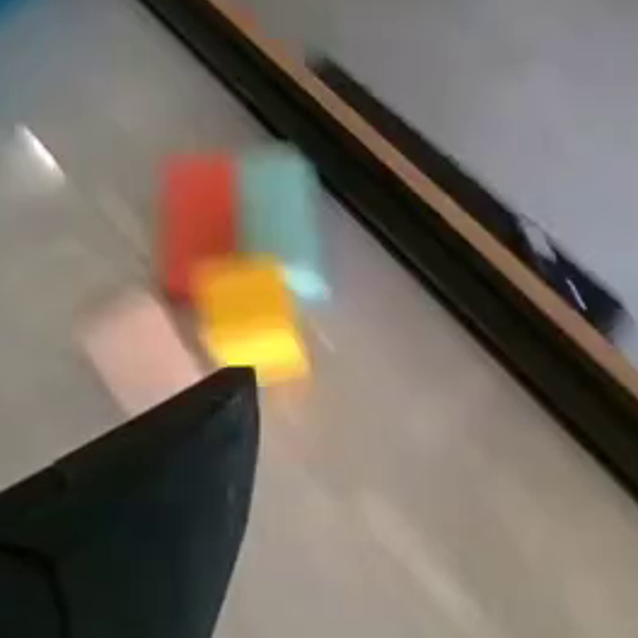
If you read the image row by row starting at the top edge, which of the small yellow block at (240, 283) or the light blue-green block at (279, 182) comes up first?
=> the light blue-green block
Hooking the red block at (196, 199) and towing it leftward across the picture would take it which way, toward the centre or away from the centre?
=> away from the centre
